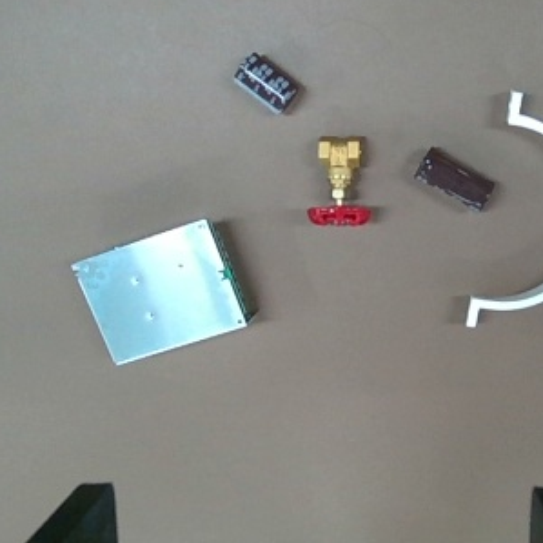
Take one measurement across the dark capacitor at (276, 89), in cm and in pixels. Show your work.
Physical size ≈ 5.2 cm
Endpoints: (242, 64), (295, 103)
Apparent size = √((295 - 242)² + (103 - 64)²) = 66 px
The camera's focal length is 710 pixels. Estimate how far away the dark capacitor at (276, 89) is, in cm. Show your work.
Depth = focal length · physical size / apparent size = 710 · 5.2 / 66 = 55.9 cm
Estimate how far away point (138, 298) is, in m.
0.608
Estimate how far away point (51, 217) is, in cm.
63.8
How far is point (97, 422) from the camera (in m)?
0.682
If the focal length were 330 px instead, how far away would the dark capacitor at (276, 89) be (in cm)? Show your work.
Depth = focal length · physical size / apparent size = 330 · 5.2 / 66 = 26.0 cm
